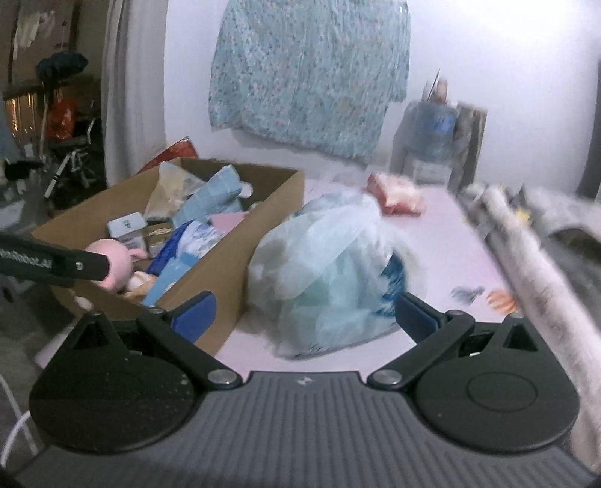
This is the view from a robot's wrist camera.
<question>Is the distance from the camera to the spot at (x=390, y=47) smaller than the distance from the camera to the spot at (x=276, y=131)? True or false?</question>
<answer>True.</answer>
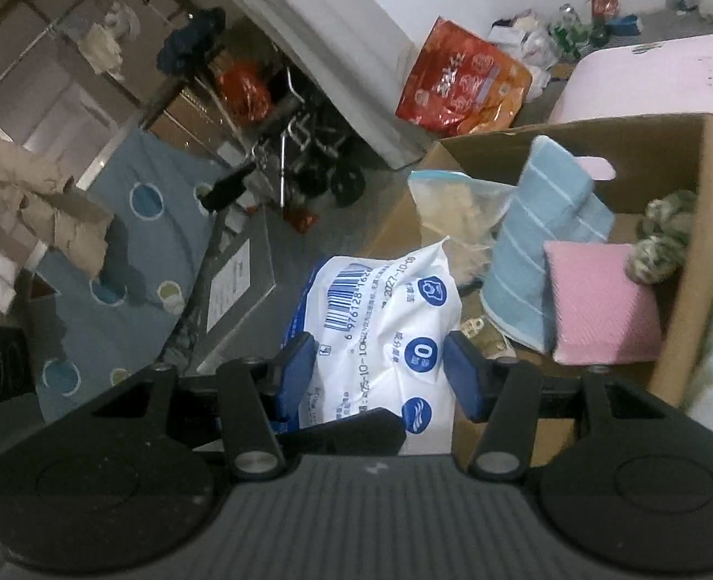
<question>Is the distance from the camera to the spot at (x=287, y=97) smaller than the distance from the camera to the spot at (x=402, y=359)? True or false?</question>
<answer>False.</answer>
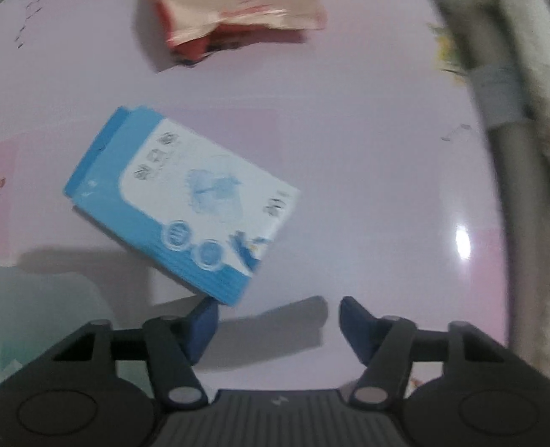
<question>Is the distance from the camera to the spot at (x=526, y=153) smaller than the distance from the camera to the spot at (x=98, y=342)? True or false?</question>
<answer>False.</answer>
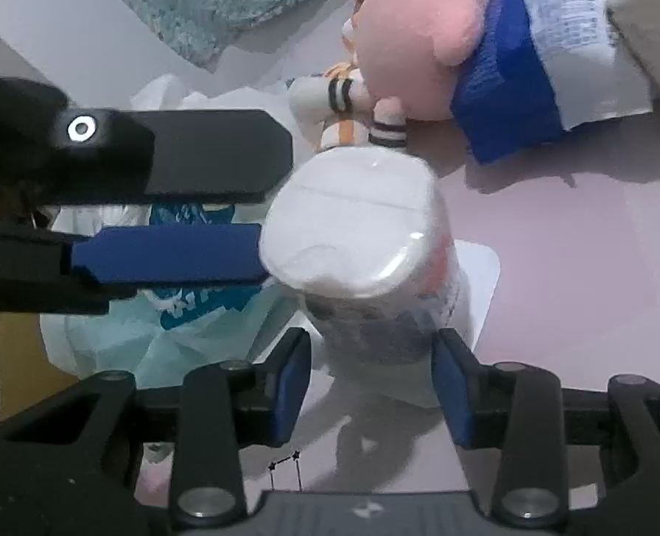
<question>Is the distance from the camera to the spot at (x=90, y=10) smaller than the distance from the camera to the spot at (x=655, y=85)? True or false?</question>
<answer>False.</answer>
